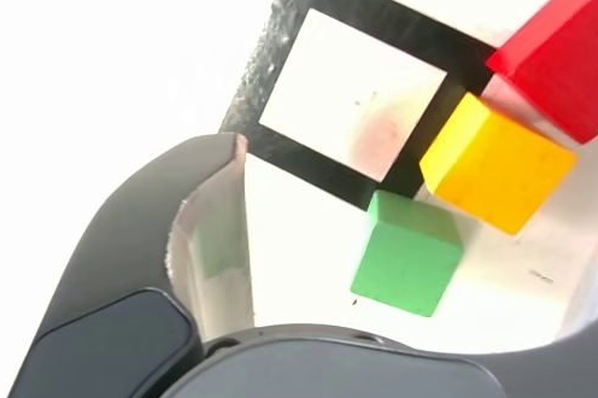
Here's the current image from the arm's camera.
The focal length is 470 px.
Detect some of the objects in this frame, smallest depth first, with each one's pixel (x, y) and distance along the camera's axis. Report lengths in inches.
- yellow cube: [484, 163], 7.4 in
- green cube: [414, 251], 8.2 in

